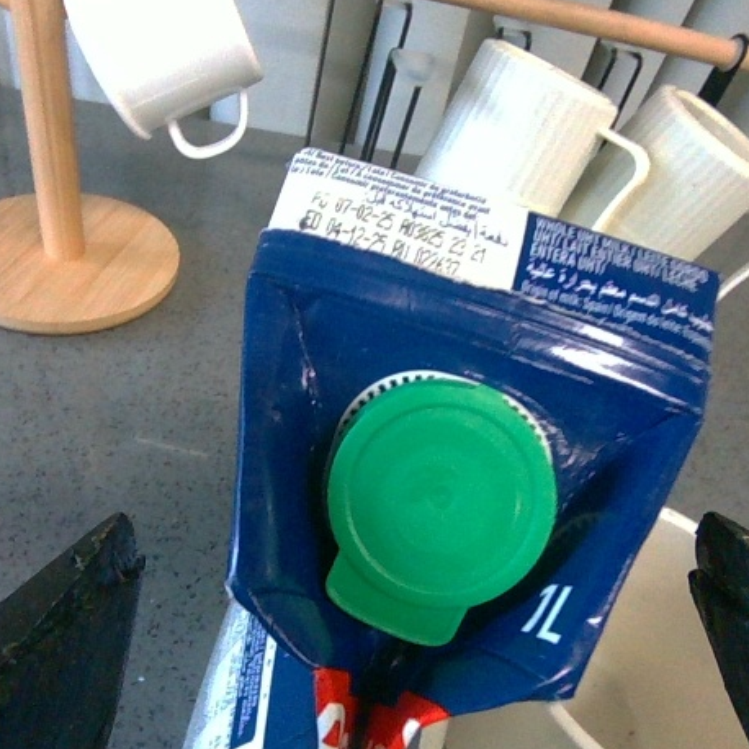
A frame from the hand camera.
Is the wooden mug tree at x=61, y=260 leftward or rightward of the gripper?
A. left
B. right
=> A
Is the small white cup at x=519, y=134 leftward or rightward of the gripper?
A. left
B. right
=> B
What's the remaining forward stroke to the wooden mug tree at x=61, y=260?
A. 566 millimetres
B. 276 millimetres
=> B
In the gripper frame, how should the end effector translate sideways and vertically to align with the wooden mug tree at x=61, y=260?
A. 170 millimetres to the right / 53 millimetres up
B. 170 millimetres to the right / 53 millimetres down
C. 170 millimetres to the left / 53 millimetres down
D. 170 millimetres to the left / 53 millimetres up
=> C
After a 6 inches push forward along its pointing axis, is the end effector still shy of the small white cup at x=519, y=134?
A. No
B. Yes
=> B
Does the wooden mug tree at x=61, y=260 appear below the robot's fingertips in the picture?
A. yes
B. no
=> B
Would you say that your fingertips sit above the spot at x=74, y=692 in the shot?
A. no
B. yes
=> B
